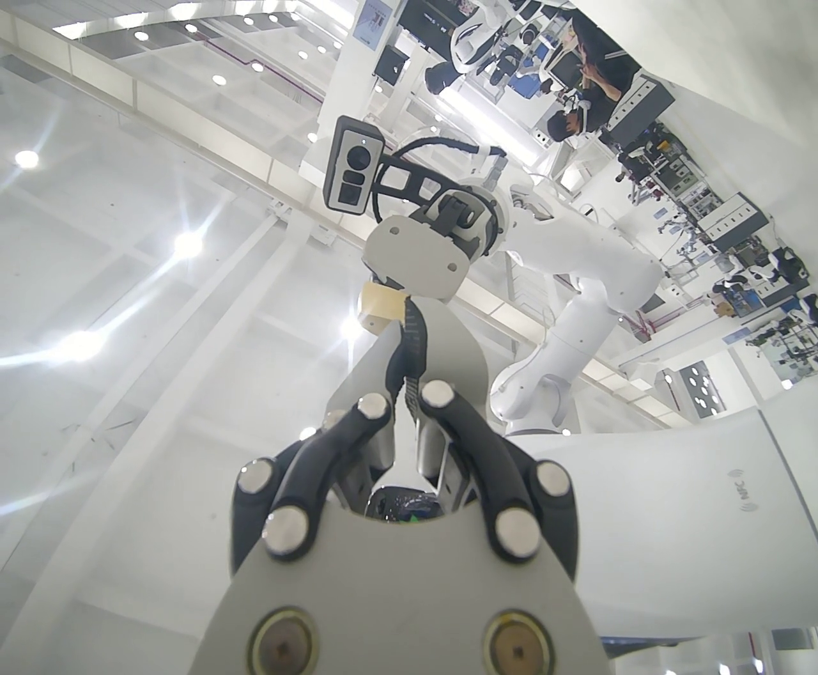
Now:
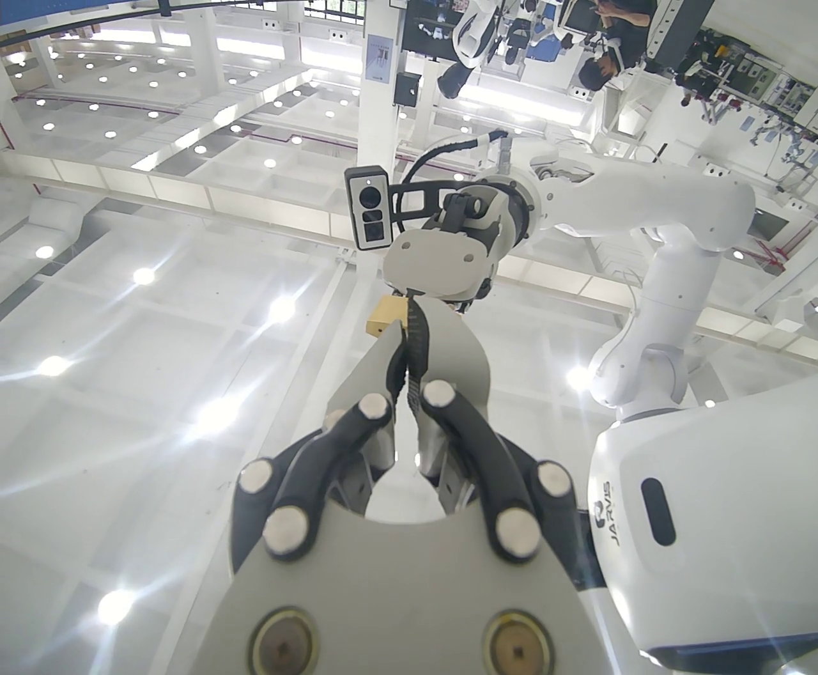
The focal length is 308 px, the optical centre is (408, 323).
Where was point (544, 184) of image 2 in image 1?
[514, 211]
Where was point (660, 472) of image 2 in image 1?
hidden
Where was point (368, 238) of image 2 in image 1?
[341, 198]
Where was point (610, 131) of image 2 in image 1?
[554, 181]
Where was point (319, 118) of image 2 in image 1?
[289, 54]
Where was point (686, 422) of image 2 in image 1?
[564, 446]
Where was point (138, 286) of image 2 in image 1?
[21, 171]
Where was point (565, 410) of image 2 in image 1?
hidden
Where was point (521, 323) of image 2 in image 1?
hidden
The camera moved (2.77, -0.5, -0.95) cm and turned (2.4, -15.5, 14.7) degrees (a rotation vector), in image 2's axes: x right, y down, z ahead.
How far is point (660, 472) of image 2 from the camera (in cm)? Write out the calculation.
Same point in image 1: hidden, so can't triangulate
Estimated depth ≈ 33.8 cm
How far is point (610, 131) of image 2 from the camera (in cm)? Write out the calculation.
Same point in image 1: (554, 181)
Lens distortion: too large to triangulate
Estimated depth ≈ 555.3 cm
